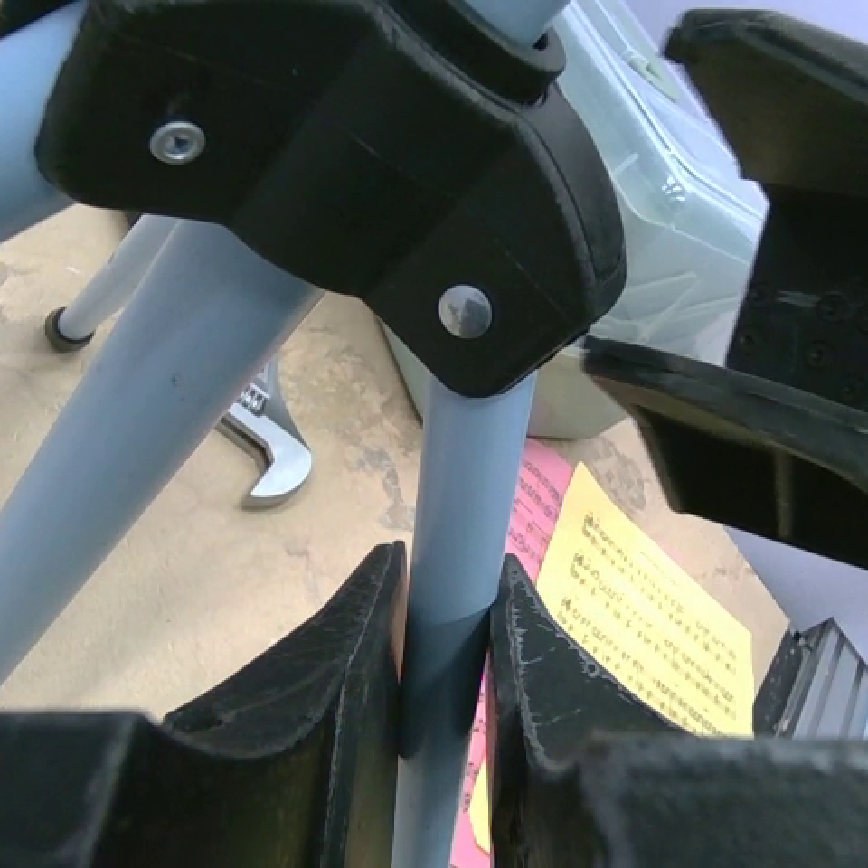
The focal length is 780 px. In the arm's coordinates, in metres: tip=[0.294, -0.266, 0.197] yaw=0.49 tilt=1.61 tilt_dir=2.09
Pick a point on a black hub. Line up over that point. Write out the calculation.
Black hub: at (416, 163)
Spot straight below the gripper: (448, 565)
Error right in the image ≈ -0.055 m
Error up in the image ≈ -0.017 m, ignoring height (the point only appears above the landing spot because of the viewpoint)
Image right, in the arm's axes = (cos(yaw), sin(yaw)) = (cos(0.49), sin(0.49)) = (0.882, 0.471)
Image up, in the arm's axes = (-sin(yaw), cos(yaw)) = (-0.471, 0.882)
Move = error right · image right + error up · image up = -0.055 · (0.882, 0.471) + (-0.017) · (-0.471, 0.882) = (-0.041, -0.041) m
Target = tip + move = (0.294, -0.266) + (-0.041, -0.041) = (0.253, -0.307) m
Length of the move = √((-0.041)² + (-0.041)²) = 0.058 m
Already lined up (within 0.02 m)? 0.058 ≥ 0.02, so no
